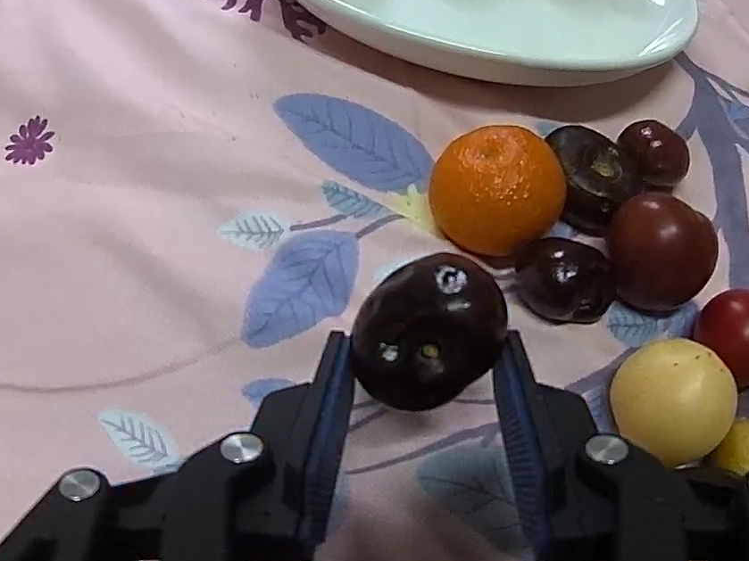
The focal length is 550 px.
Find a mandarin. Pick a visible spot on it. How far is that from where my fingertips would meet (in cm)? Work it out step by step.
Where the fingertips would meet: pixel (419, 348), depth ≈ 13.1 cm
Mandarin: pixel (495, 191), depth ≈ 17.0 cm
Ahead = object depth − fingertip depth = 17.0 − 13.1 = 3.9 cm
Right of the fingertips ≈ 2.4 cm
Down from the fingertips ≈ -3.9 cm
Total distance = √(ahead² + right² + down²) = √(3.9² + 2.4² + (-3.9)²) = 6.0 cm
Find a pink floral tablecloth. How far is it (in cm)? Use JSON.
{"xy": [65, 265], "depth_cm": 15.8}
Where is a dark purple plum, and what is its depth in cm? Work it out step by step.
Position in the image: (428, 338)
Edges: (360, 384), (493, 281)
Apparent size = √((493 − 360)² + (384 − 281)²) = 168 px
True size ≈ 3.5 cm
Distance from the camera = focal length × true size / apparent size = 550 × 3.5 / 168 = 11.5 cm
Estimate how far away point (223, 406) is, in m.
0.140
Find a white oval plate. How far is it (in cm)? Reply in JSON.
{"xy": [511, 33], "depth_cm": 26.8}
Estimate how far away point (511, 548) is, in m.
0.124
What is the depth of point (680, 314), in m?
0.180
